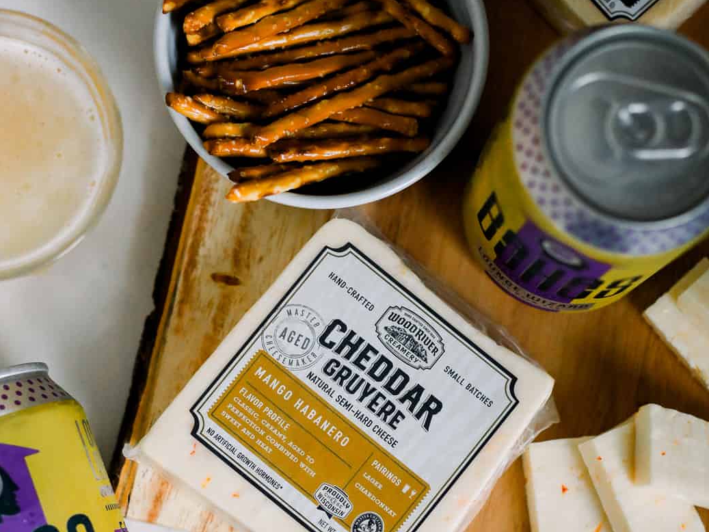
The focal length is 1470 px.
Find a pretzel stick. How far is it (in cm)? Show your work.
Location: (297, 37)
Endpoints: (191, 57), (388, 17)
Apparent size = √((388 − 191)² + (57 − 17)²) = 201 px
True size ≈ 5.9 cm
Depth = focal length × true size ÷ apparent size = 1470 × 5.9 ÷ 201 = 43.1 cm
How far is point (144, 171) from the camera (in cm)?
50.2
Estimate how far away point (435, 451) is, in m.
0.43
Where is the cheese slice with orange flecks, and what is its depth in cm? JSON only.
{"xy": [639, 504], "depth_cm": 45.9}
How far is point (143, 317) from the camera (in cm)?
50.4
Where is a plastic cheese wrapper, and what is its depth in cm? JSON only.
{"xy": [354, 423], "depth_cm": 42.4}
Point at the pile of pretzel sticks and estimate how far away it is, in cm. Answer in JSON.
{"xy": [303, 52], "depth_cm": 43.0}
